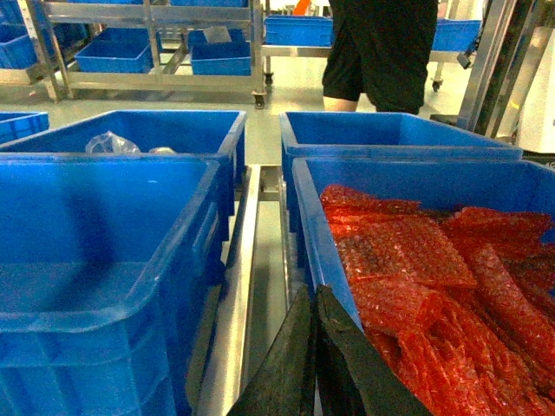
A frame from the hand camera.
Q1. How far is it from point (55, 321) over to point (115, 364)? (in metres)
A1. The 3D distance between point (55, 321) and point (115, 364) comes to 0.041 m.

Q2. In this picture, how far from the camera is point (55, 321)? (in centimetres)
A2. Point (55, 321) lies at roughly 17.1 cm from the camera.

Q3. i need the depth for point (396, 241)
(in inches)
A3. Point (396, 241) is at a depth of 15.9 in.

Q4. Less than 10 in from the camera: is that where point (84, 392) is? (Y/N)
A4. Y.

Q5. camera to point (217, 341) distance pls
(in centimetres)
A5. The z-distance from the camera to point (217, 341) is 37.6 cm.

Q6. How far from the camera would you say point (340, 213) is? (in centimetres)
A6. From the lens, point (340, 213) is about 45.3 cm away.

